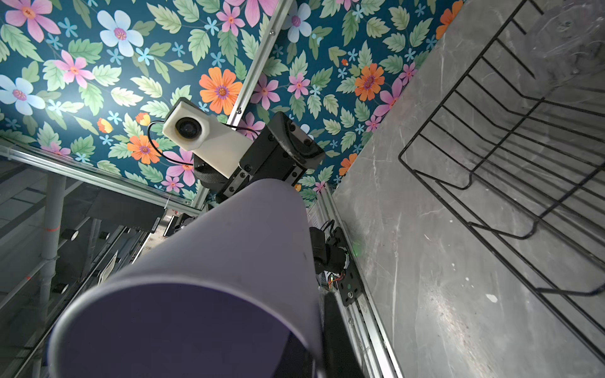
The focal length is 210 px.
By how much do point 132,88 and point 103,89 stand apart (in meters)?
0.068

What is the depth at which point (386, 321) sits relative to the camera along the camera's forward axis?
1.366 ft

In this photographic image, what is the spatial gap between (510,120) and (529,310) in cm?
27.2

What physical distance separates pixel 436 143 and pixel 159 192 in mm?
833

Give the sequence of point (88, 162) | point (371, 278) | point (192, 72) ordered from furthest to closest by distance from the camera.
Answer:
point (88, 162) > point (192, 72) > point (371, 278)

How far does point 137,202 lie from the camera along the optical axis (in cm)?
77.7

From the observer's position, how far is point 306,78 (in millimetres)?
632

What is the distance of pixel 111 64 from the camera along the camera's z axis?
0.532 metres

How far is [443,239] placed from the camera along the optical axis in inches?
15.00

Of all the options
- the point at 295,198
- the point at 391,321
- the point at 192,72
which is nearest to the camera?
the point at 295,198

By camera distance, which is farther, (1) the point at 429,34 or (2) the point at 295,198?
(1) the point at 429,34

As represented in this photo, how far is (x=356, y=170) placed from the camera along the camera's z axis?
2.239ft

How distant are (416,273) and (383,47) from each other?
0.582m

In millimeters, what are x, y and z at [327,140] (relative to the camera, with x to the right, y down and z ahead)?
(39, -137, 743)

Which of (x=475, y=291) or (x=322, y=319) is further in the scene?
(x=475, y=291)

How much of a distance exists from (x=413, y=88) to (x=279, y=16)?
15.50 inches

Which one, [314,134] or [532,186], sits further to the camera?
[314,134]

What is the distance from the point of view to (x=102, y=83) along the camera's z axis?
21.57 inches

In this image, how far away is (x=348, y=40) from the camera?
60.3cm

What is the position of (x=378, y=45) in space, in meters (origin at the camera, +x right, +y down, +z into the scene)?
(0.182, -0.376, 0.625)

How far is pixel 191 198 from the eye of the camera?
75.1cm

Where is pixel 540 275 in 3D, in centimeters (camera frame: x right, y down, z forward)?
(28.0, 11.1, 26.5)

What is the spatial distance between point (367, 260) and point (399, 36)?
0.599 meters
